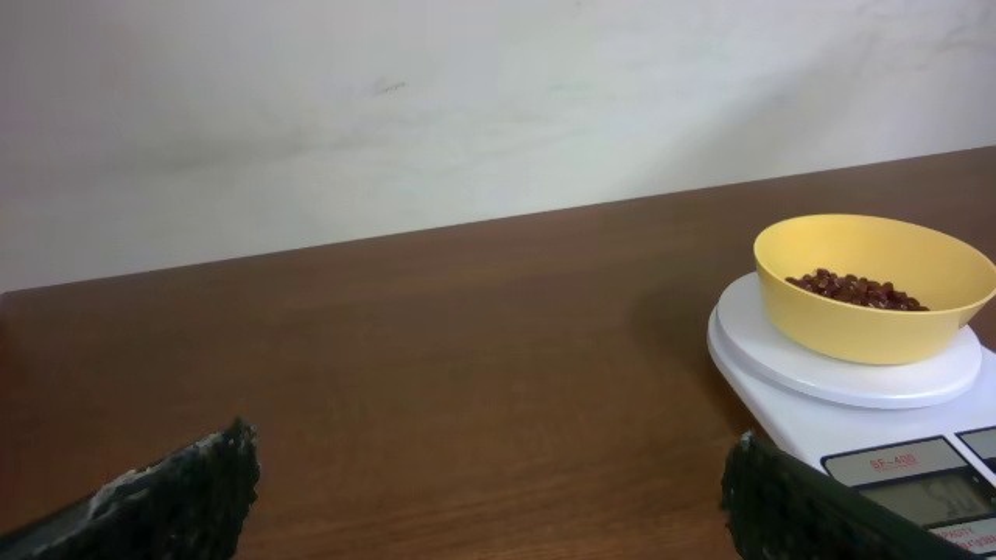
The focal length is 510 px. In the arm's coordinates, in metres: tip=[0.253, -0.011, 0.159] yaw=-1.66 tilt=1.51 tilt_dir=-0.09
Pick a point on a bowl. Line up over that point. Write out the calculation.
Bowl: at (872, 319)
Where the gripper would land: below the picture
Error right in the picture ≈ 0.183 m
Error up in the picture ≈ 0.150 m
Picture right, in the arm's axes = (cos(yaw), sin(yaw)) = (cos(-1.66), sin(-1.66)) = (-0.089, -0.996)
Picture up, in the arm's axes = (-sin(yaw), cos(yaw)) = (0.996, -0.089)
Move = error right × picture right + error up × picture up = 0.183 × (-0.089, -0.996) + 0.150 × (0.996, -0.089) = (0.133, -0.196) m
Target = tip + move = (0.253, -0.011) + (0.133, -0.196) = (0.386, -0.207) m
Length of the move = √(0.133² + (-0.196)²) = 0.237 m
Lined up before the move (within 0.02 m)? 0.237 ≥ 0.02, so no
